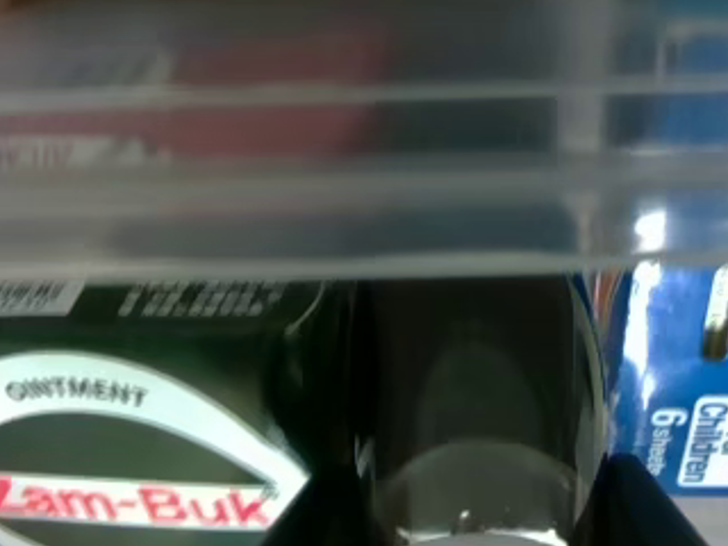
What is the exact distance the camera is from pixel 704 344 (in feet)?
0.403

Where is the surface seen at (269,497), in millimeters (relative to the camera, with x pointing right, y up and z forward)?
(-12, -29, 100)

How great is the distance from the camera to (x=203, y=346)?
0.290ft

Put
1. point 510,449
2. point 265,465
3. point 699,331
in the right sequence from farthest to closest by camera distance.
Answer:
1. point 699,331
2. point 265,465
3. point 510,449

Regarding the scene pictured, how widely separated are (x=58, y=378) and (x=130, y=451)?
13 millimetres

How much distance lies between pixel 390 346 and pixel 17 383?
4.4 centimetres

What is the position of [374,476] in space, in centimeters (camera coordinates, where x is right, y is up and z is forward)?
(0.1, -2.3, 8.5)

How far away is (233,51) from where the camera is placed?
0.135 m

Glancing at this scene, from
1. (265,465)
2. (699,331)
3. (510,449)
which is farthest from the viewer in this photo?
(699,331)

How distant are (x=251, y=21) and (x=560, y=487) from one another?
0.098 meters

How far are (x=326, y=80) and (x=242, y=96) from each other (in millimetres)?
16

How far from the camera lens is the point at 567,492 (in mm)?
76

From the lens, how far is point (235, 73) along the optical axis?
5.35 inches

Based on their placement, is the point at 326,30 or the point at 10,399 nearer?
the point at 10,399

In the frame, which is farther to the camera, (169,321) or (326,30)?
(326,30)

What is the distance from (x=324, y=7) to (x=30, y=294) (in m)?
0.071

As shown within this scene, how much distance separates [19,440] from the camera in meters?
0.099

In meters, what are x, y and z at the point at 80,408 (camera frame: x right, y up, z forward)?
(-0.034, -0.016, 0.095)

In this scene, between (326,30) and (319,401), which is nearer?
(319,401)

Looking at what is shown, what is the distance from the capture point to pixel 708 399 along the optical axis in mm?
129

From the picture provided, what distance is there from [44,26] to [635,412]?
129 mm

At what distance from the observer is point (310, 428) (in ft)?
0.304

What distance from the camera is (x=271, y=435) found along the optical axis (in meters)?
0.094
